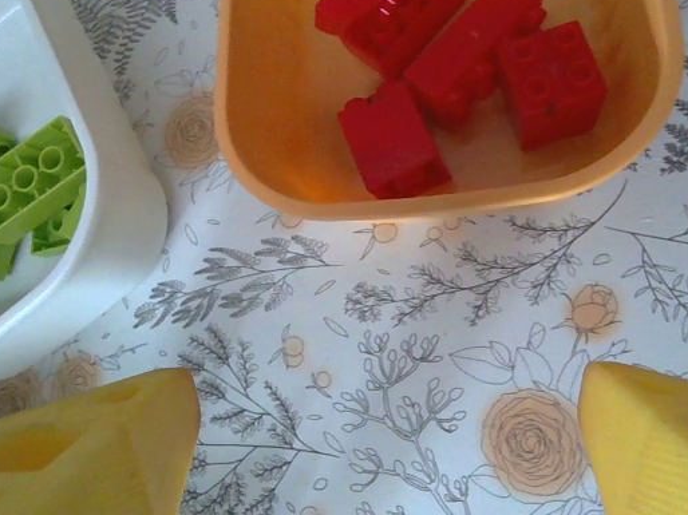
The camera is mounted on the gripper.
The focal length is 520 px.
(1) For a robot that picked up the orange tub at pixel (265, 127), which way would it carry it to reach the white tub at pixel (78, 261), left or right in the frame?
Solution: Left.
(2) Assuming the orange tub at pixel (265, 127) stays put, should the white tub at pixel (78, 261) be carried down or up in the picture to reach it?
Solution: Up.
